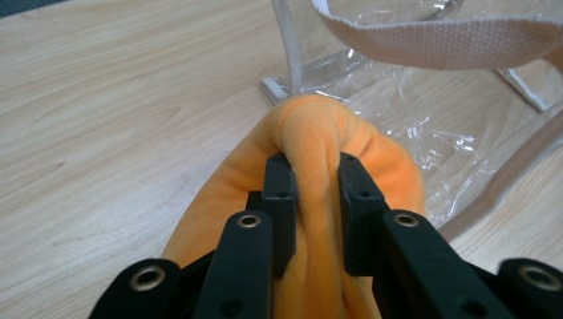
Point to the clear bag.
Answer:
(425, 100)

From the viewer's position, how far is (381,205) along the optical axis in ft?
0.25

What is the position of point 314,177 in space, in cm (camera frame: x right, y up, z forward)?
(1.0, -0.6, 9.0)

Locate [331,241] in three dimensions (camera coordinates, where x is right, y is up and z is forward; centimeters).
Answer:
(1.4, -2.3, 8.1)

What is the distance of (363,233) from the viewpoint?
0.08 m

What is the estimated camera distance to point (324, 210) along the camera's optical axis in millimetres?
85

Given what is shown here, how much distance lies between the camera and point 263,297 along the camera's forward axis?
50mm

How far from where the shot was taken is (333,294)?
0.08 meters

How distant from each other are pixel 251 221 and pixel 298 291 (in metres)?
0.02

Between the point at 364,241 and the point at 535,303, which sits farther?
the point at 364,241

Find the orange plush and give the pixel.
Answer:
(319, 133)

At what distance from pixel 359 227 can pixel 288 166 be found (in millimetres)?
31

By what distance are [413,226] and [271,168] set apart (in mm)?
45

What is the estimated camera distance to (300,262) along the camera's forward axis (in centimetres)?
7.9

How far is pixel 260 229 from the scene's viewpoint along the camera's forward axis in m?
0.07

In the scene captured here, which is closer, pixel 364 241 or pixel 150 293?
pixel 150 293

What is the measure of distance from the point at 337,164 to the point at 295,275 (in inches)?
1.51

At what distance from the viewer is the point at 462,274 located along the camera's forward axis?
0.174 feet
